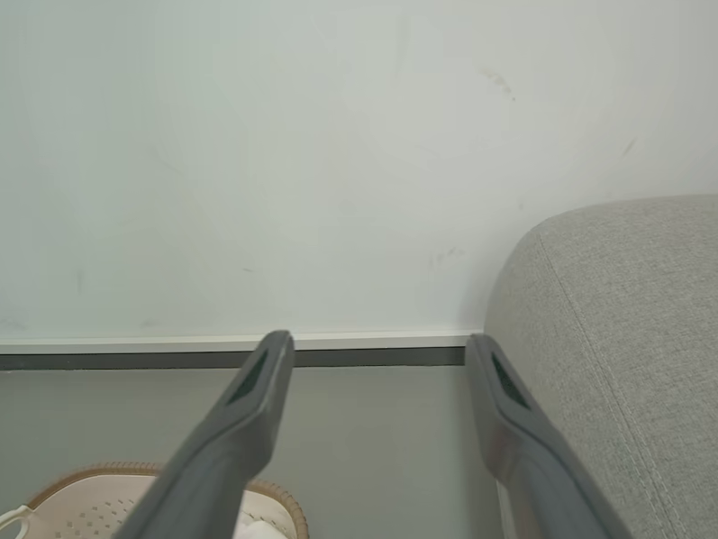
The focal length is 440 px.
Input: Can you tell how far the spot at pixel (2,36) is from the camera? A rough figure will do.
Output: The camera sees the spot at pixel (2,36) at a depth of 54 centimeters.
Input: I need to know which is nearer the camera, the spot at pixel (205,397) or the spot at pixel (218,4).
Output: Weighing the spot at pixel (205,397) against the spot at pixel (218,4) for camera distance, the nearer is the spot at pixel (218,4).
Input: What depth does the camera see the spot at pixel (321,95) at? A rough figure will do.
Output: The spot at pixel (321,95) has a depth from the camera of 54 centimeters.
Input: Distance of the spot at pixel (669,113) from the lens? A rough figure will do.
Output: The spot at pixel (669,113) lies at roughly 50 centimeters from the camera.
Input: The spot at pixel (579,107) is how far from the camera? A rough figure will do.
Output: In this image, the depth of the spot at pixel (579,107) is roughly 51 centimeters.
Input: Work out how far the spot at pixel (295,21) is from the camera's viewpoint. A rough figure will do.
Output: The estimated depth of the spot at pixel (295,21) from the camera is 50 centimeters.
Input: How far off is the spot at pixel (669,113) from the spot at pixel (579,107)? A rough figure will do.
Output: The spot at pixel (669,113) lies at a distance from the spot at pixel (579,107) of about 11 centimeters.
